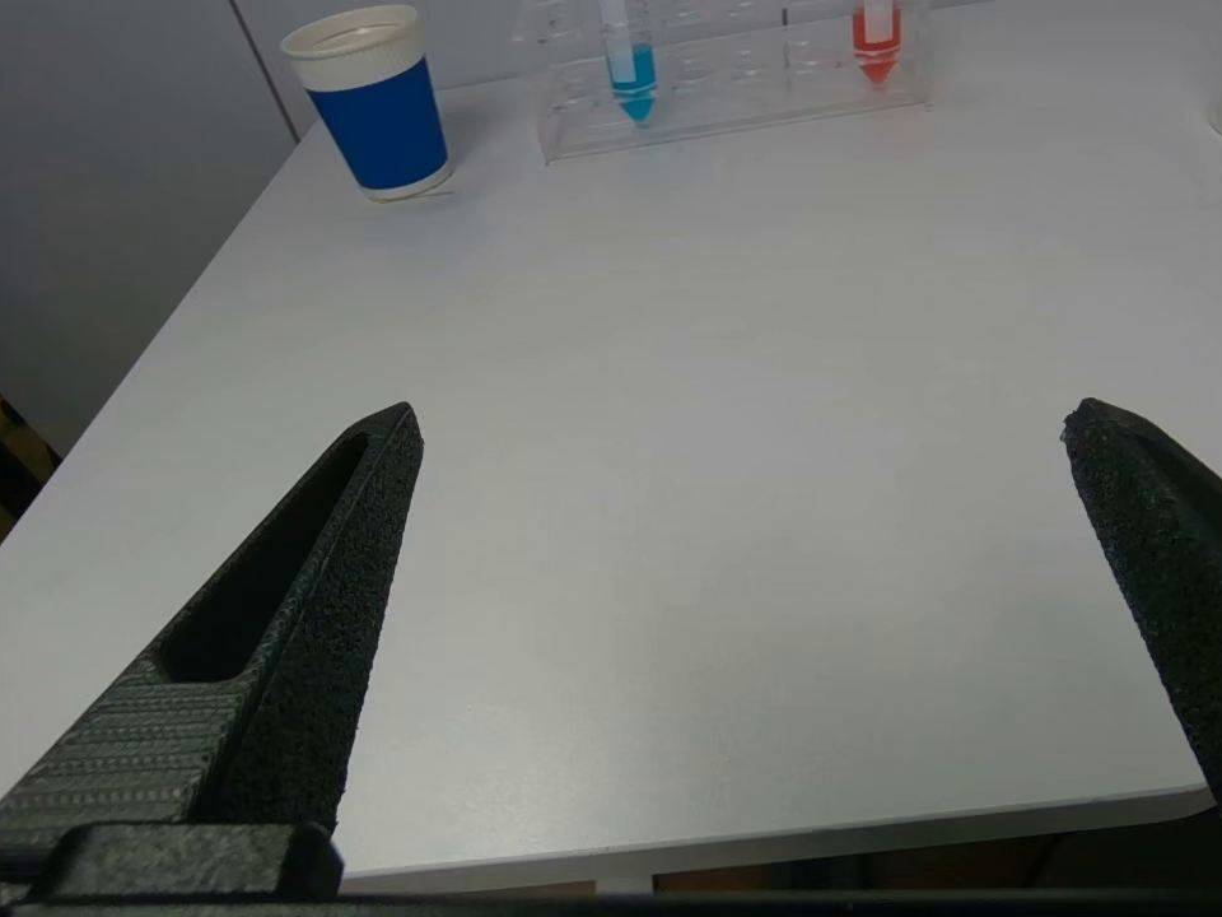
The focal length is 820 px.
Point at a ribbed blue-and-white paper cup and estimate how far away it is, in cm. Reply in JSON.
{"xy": [353, 52], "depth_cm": 44.5}
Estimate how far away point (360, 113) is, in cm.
46.8
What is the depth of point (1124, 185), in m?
0.401
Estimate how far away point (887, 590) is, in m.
0.250
